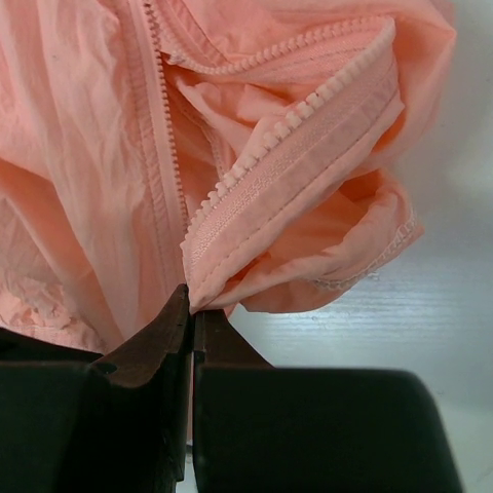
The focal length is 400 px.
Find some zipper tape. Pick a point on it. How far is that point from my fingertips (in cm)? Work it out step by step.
Where the fingertips would meet: pixel (196, 295), depth ~ 14.9 cm
Zipper tape: pixel (286, 154), depth ~ 12.1 cm
Ahead = object depth - fingertip depth = 12.1 - 14.9 = -2.8 cm
Right of the fingertips ~ 2.8 cm
Down from the fingertips ~ -4.6 cm
Straight-line distance = sqrt(ahead**2 + right**2 + down**2) = sqrt((-2.8)**2 + 2.8**2 + (-4.6)**2) = 6.1 cm
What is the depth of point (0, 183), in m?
0.249
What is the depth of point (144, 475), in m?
0.060
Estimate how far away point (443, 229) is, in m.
0.168
